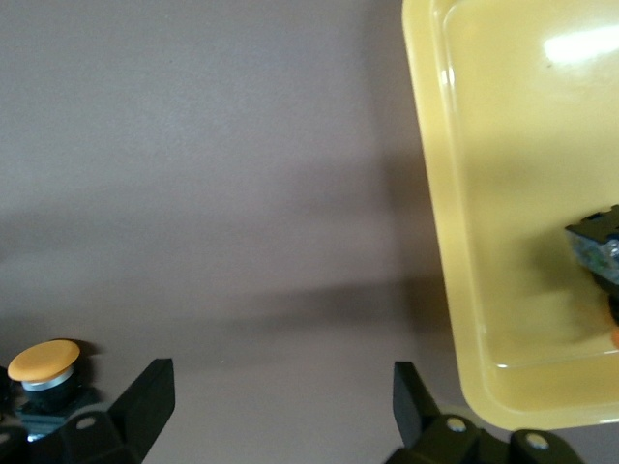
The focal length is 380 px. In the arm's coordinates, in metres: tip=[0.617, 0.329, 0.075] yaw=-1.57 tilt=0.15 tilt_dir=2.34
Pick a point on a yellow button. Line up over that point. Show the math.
Yellow button: at (44, 362)
Where the gripper would land: (306, 300)
Offset right in the picture ≈ -0.172 m
Offset up in the picture ≈ -0.041 m
Picture right, in the arm's axes = (cos(yaw), sin(yaw)) = (cos(-1.57), sin(-1.57)) = (0.001, -1.000)
Picture up, in the arm's axes = (-sin(yaw), cos(yaw)) = (1.000, 0.001)
Move = offset right * picture right + offset up * picture up = -0.172 * (0.001, -1.000) + (-0.041) * (1.000, 0.001) = (-0.041, 0.172) m
Target = tip + move = (0.617, 0.329) + (-0.041, 0.172) = (0.576, 0.501) m
Length of the move = sqrt((-0.041)^2 + 0.172^2) = 0.177 m
Lined up to begin with (within 0.02 m)? 0.177 >= 0.02, so no
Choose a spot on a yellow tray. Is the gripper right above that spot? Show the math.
Yellow tray: at (516, 76)
Where the gripper would land: (306, 300)
Offset right in the picture ≈ 0.113 m
Offset up in the picture ≈ 0.131 m
Picture right, in the arm's axes = (cos(yaw), sin(yaw)) = (cos(-1.57), sin(-1.57)) = (0.001, -1.000)
Picture up, in the arm's axes = (-sin(yaw), cos(yaw)) = (1.000, 0.001)
Move = offset right * picture right + offset up * picture up = 0.113 * (0.001, -1.000) + 0.131 * (1.000, 0.001) = (0.131, -0.113) m
Target = tip + move = (0.617, 0.329) + (0.131, -0.113) = (0.748, 0.216) m
Length of the move = sqrt(0.131^2 + (-0.113)^2) = 0.173 m
Lined up (within 0.02 m)? 0.173 >= 0.02, so no
